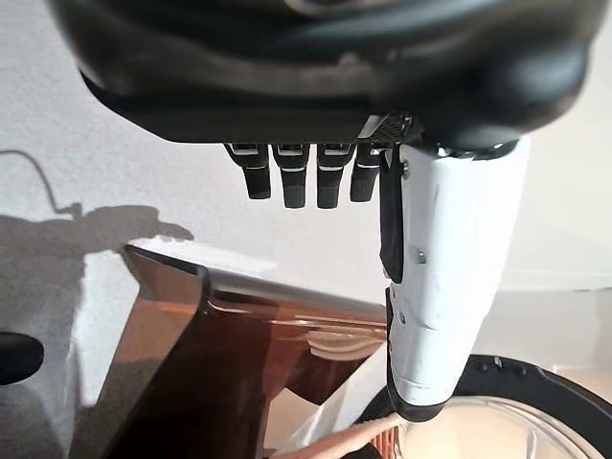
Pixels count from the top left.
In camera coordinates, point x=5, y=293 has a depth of 426 mm.
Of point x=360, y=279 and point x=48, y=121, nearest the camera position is point x=48, y=121.
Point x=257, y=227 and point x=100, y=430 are 433 mm apart.
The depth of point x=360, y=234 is 953 mm.
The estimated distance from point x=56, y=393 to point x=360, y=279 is 716 mm.
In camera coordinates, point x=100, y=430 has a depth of 487 mm.
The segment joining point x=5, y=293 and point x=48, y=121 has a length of 253 mm.
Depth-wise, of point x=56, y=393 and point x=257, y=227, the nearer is point x=56, y=393.
